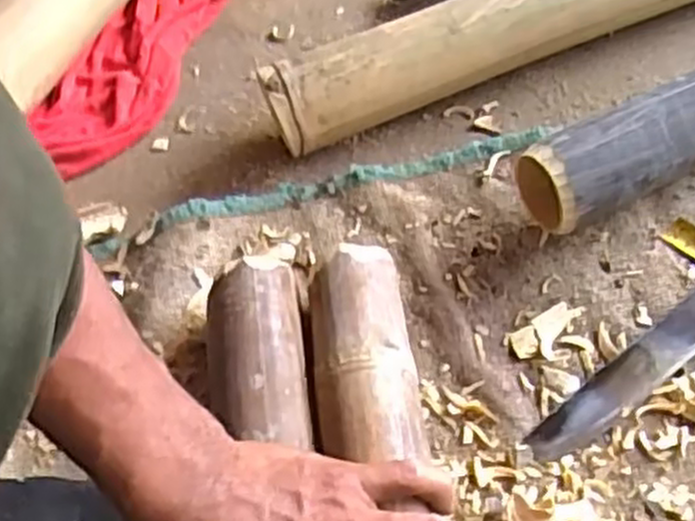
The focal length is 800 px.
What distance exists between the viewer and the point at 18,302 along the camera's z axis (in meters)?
0.19

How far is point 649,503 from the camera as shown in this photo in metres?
0.46

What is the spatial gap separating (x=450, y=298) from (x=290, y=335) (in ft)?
0.39

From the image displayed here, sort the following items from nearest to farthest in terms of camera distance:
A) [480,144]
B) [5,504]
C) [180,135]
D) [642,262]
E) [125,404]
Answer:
[125,404] < [5,504] < [642,262] < [480,144] < [180,135]

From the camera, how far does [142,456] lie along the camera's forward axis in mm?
364

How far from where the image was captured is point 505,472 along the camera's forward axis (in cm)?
47.8

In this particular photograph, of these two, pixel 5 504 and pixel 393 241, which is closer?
pixel 5 504

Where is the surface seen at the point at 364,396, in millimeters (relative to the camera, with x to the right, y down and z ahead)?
(11, 76, 454)

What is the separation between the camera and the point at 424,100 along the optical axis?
0.60 meters

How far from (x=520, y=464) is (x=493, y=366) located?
0.07 metres

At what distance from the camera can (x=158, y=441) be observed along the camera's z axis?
369 mm

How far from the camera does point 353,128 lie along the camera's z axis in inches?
23.60

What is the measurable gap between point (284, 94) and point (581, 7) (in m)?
0.23

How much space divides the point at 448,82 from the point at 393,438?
0.922ft

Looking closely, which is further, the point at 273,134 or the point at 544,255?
the point at 273,134

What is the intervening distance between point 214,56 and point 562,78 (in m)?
0.29

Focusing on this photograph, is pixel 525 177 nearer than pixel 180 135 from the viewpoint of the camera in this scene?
Yes

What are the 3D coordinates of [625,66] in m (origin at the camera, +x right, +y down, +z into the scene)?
(0.229, -0.160, 0.626)

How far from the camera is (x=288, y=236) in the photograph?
58.5 cm

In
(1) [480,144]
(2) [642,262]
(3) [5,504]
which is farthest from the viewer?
(1) [480,144]

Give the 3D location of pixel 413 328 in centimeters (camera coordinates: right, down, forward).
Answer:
(4.5, 4.6, 53.7)

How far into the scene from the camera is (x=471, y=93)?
2.056 feet

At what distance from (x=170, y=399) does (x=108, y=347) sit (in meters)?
0.04
